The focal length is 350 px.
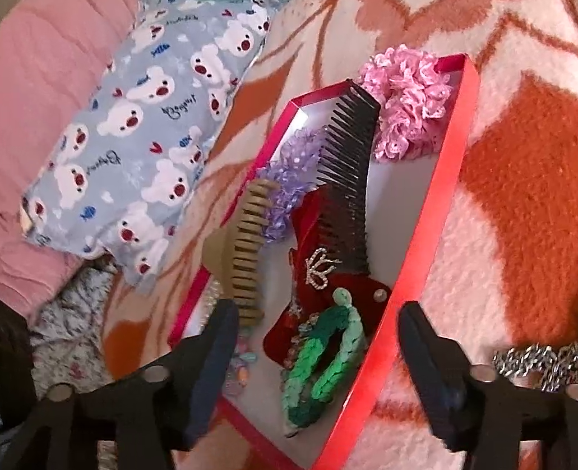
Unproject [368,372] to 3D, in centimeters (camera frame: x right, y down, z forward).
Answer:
(3.7, 6.7, 15.5)

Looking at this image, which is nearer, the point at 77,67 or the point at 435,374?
the point at 435,374

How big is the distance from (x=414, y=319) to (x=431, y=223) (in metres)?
0.092

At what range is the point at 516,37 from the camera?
0.641 ft

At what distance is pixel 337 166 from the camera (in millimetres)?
228

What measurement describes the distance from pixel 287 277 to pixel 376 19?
1.006 feet

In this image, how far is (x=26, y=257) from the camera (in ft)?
1.561

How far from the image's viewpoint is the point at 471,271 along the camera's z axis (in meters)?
0.167

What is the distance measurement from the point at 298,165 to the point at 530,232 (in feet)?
0.622

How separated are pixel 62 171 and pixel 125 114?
0.138 m

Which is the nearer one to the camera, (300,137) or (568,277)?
(568,277)

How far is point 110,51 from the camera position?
0.547 meters

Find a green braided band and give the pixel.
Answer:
(324, 360)

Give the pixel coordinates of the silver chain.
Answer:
(545, 365)

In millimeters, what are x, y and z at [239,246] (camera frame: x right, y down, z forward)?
(-39, 9, 272)

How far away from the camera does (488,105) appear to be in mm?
198

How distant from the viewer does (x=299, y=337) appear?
0.199 m

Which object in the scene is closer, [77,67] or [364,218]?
[364,218]

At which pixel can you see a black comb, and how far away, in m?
(346,180), 0.225 m

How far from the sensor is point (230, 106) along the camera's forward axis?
0.568 m
